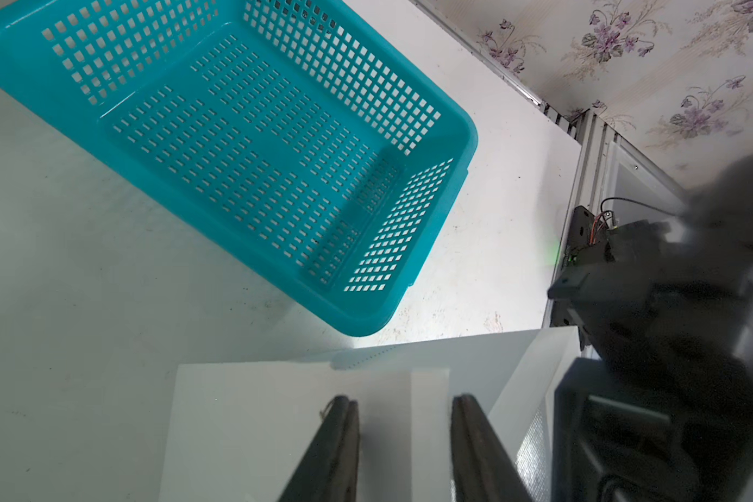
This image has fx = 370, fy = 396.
- How much should the claw move across and up or down to aim at the turquoise basket at pixel (x=184, y=52)? Give it in centimetres. Answer in JSON. Count right and down as positive.
- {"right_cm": -25, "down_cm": -5}
- From the tips of the fingers, how far forward along the approach axis is the turquoise basket at pixel (x=184, y=52)? Give it in centimetres. Answer in JSON.
- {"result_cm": 37}
